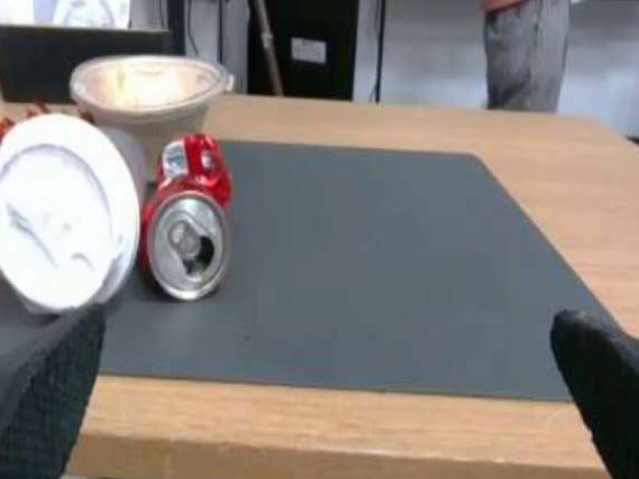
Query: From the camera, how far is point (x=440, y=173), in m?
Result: 0.577
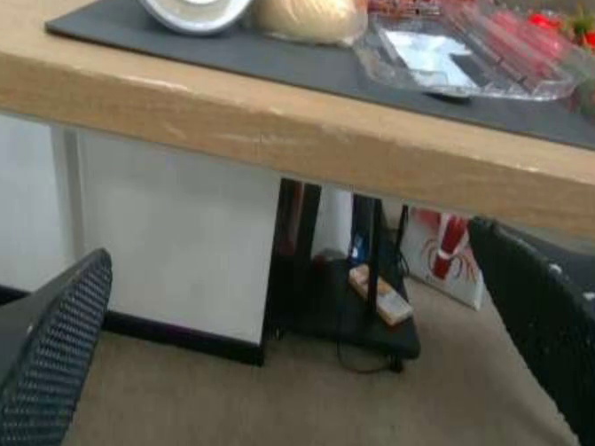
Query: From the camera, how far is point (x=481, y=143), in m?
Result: 0.205
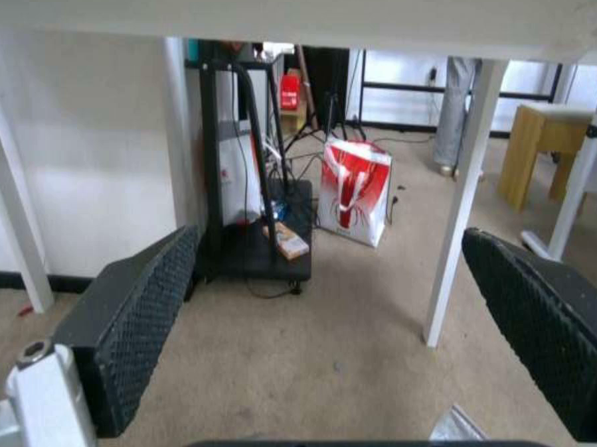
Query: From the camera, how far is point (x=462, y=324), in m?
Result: 1.061
